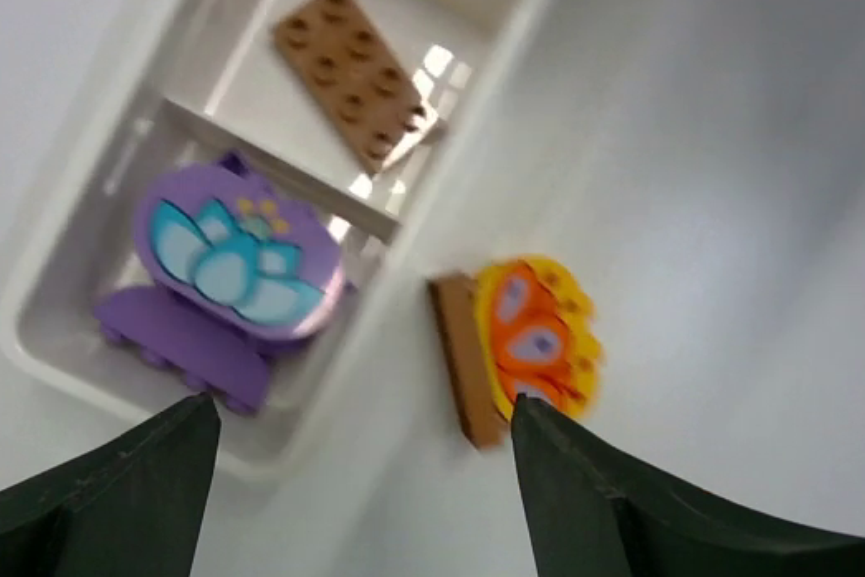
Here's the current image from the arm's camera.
**Question:** Is the rounded purple lego at (229, 260) or the white tray at (245, 76) located farther from the gripper's fingertips?
**Answer:** white tray

**Question:** Versus the rounded purple lego at (229, 260), is the yellow-orange lego at (525, 349) further right or further left in the image?
**Answer:** right

**Question:** would the gripper's fingertips end up short of the brown plate at (351, 76) after going 30 cm forward?
**Answer:** No.

**Question:** Which side is the brown plate at (351, 76) on compared to the yellow-orange lego at (525, 349) in the image, right or left?
**Answer:** left

